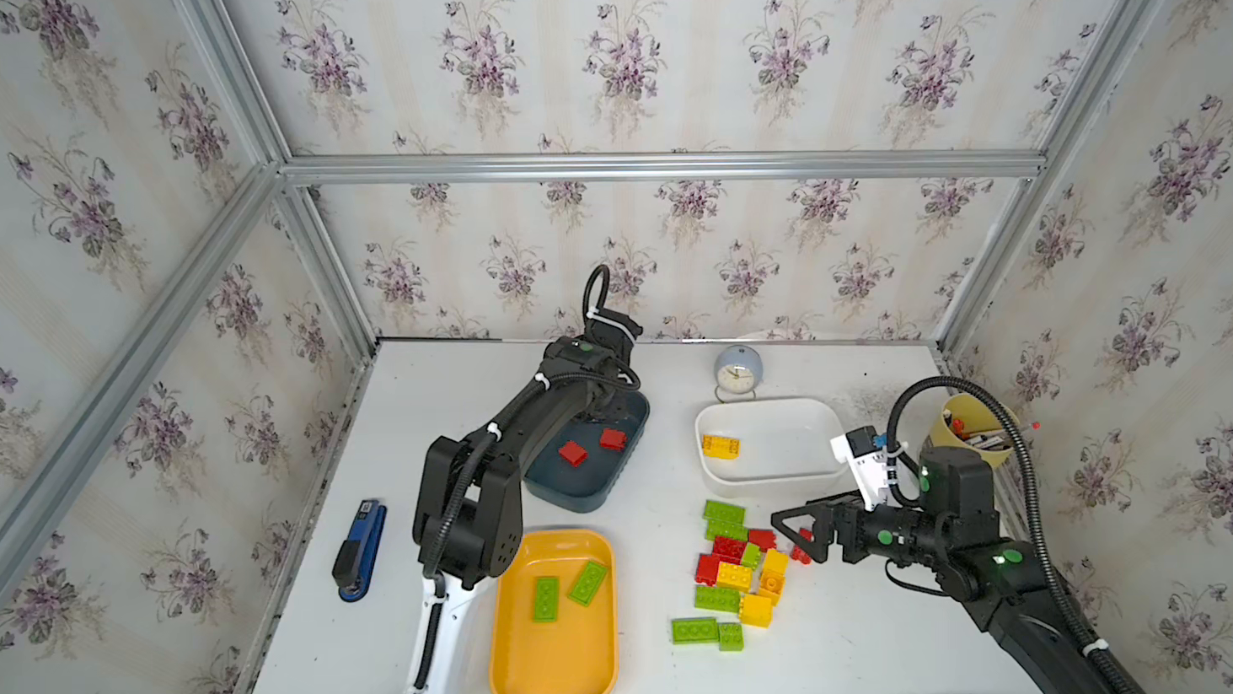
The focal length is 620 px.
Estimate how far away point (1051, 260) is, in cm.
101.3
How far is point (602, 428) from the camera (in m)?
1.072
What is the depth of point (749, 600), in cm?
88.2
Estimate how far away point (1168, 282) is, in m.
0.803
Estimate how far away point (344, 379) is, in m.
1.210
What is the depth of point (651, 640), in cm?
85.7
